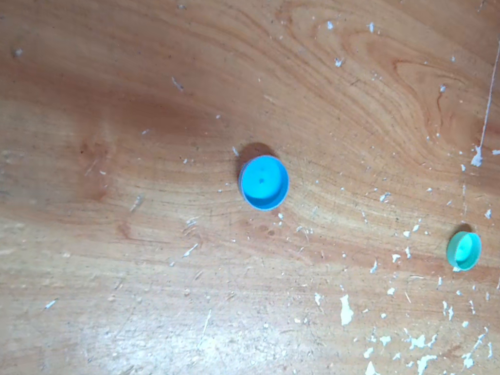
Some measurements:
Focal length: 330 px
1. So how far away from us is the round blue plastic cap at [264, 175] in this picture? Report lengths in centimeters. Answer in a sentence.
The round blue plastic cap at [264, 175] appears at a camera distance of 17.5 cm.
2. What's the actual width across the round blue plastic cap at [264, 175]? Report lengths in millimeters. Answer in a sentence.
Measured across, the round blue plastic cap at [264, 175] comes to 27 mm.
